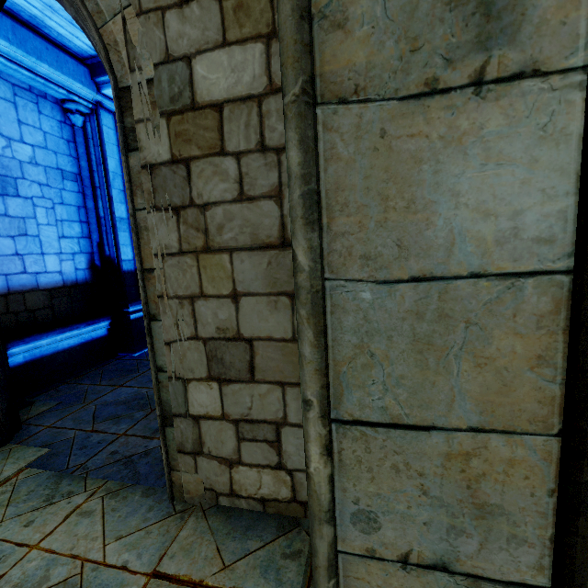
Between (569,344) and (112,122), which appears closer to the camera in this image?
(569,344)

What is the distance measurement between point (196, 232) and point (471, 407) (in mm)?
1980

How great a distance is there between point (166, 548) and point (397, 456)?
2.26 m

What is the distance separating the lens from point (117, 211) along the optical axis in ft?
22.7

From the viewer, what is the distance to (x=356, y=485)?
1.05 metres

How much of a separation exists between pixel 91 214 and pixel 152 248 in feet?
18.7

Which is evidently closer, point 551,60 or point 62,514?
point 551,60

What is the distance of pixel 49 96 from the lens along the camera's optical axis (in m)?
5.85

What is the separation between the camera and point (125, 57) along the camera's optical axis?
212 centimetres

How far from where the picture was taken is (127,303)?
6801 mm

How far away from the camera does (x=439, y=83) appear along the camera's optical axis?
81 centimetres

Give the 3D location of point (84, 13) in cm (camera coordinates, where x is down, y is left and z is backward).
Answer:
(-201, 150, -211)

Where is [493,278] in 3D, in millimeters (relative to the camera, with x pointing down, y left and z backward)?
(-44, -578, -850)

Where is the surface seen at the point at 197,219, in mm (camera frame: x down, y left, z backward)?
(-554, 711, -2176)

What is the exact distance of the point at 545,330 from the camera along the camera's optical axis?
33.0 inches

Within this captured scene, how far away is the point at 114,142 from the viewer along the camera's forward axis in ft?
22.7

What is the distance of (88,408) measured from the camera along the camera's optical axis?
442cm

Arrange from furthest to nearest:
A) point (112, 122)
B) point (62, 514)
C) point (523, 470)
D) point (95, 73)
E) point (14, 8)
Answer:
point (112, 122), point (95, 73), point (14, 8), point (62, 514), point (523, 470)

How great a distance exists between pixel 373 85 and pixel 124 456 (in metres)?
4.02

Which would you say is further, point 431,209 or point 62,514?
point 62,514

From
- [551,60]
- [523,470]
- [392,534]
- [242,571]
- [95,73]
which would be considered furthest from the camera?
[95,73]

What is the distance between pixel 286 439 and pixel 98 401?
12.6 feet

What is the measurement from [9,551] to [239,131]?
3605mm
